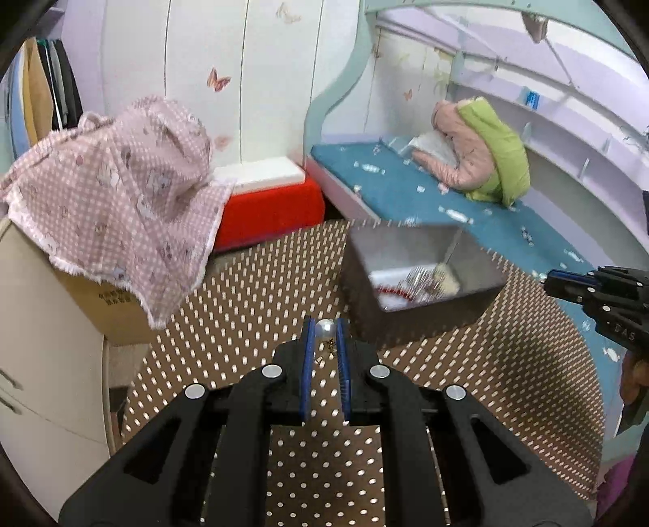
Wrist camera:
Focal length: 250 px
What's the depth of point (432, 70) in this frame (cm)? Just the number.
128.6
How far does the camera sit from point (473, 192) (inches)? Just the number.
44.1
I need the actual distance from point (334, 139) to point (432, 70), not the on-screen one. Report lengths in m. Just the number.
0.965
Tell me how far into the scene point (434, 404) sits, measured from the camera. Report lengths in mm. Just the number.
63
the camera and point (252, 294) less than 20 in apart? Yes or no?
yes
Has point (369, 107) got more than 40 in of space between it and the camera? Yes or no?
yes
